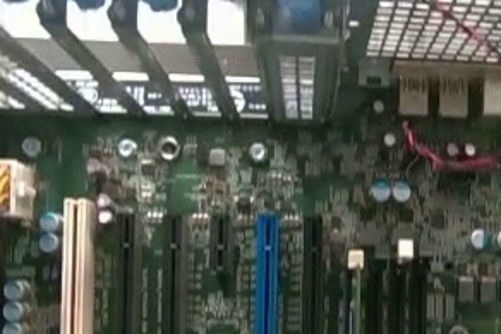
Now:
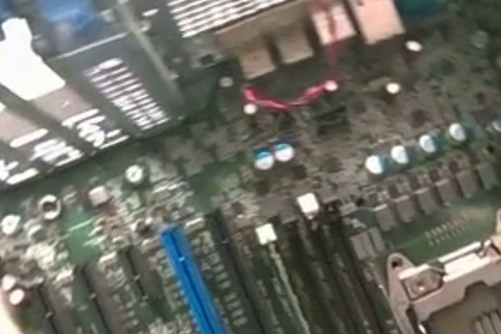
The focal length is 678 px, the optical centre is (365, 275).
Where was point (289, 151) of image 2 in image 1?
[406, 193]
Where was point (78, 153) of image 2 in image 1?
[216, 110]
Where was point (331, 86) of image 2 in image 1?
[470, 151]
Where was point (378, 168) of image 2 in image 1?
[480, 243]
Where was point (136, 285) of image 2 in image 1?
[216, 253]
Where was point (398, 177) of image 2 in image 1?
[493, 258]
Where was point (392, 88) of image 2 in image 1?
out of view
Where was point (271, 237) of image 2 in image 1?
[360, 264]
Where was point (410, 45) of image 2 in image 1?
out of view
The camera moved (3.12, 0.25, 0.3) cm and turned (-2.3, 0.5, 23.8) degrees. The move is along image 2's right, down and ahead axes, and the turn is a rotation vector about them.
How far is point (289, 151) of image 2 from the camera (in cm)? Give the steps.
Match in image 1: (406, 193)
Lens distortion: small
With the camera's turn undone = (406, 193) rotated by (2.3, -0.5, -23.8) degrees = (358, 158)
Parallax in x = 358 - 289 = 69 px
Pixels from centre = 358 - 365 = -7 px
Depth = (focal length · move right - pixels from centre · move ahead) / parallax = (678 · 3.12 - (-7) · 0.3) / 69 = (2115.36 - (-2.1)) / 69 = 2117.46 / 69 = 30.7 cm
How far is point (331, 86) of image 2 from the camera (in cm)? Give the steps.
Match in image 1: (470, 151)
Lens distortion: small
With the camera's turn undone = (470, 151) rotated by (2.3, -0.5, -23.8) degrees = (400, 93)
Parallax in x = 400 - 331 = 69 px
Pixels from centre = 400 - 365 = 35 px
Depth = (focal length · move right - pixels from centre · move ahead) / parallax = (678 · 3.12 - 35 · 0.3) / 69 = (2115.36 - 10.5) / 69 = 2104.86 / 69 = 30.5 cm
